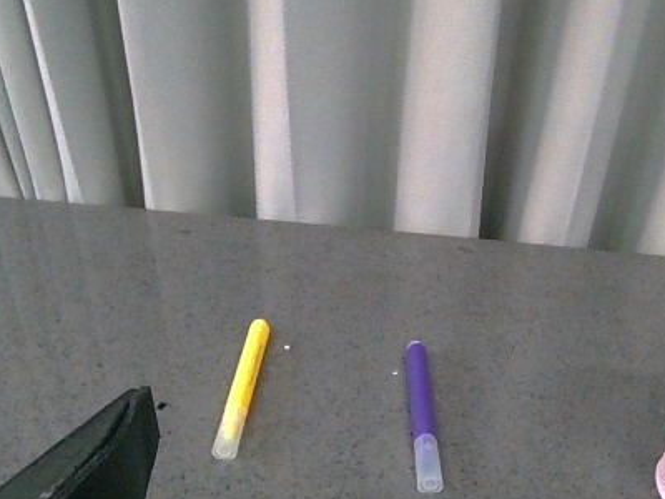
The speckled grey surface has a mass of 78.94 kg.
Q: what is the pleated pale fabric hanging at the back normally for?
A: It's normally used to block light and give privacy.
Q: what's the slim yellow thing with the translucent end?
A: a yellow marker
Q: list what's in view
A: yellow marker, purple marker, curtain, grey speckled surface, dark gripper finger, pink item at right edge
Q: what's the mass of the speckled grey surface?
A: The speckled grey surface has a mass of 78.94 kg.
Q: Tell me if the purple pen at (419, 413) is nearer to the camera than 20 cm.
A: No
